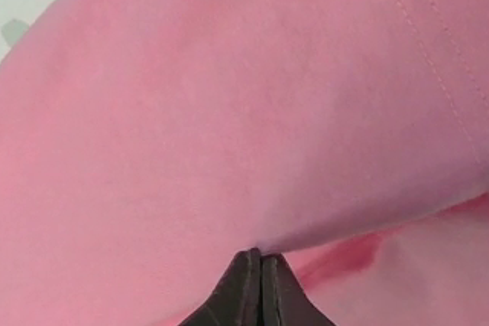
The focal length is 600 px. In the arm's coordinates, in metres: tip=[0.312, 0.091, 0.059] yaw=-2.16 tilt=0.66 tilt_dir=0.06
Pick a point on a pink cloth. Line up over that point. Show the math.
Pink cloth: pixel (297, 61)
Going straight down, the gripper lands at: (303, 225)
Gap right in the image ≈ -0.006 m
Gap up in the image ≈ 0.044 m
Image right, in the arm's axes = (cos(yaw), sin(yaw)) = (cos(-2.16), sin(-2.16)) = (-0.556, -0.831)
Image up, in the arm's axes = (-sin(yaw), cos(yaw)) = (0.831, -0.556)
Move = gap right × image right + gap up × image up = -0.006 × (-0.556, -0.831) + 0.044 × (0.831, -0.556) = (0.040, -0.019) m
New position = tip + move = (0.312, 0.091) + (0.040, -0.019) = (0.352, 0.072) m
Distance to move = √(0.040² + (-0.019)²) = 0.044 m
Lined up already (within 0.02 m)? 0.044 ≥ 0.02, so no
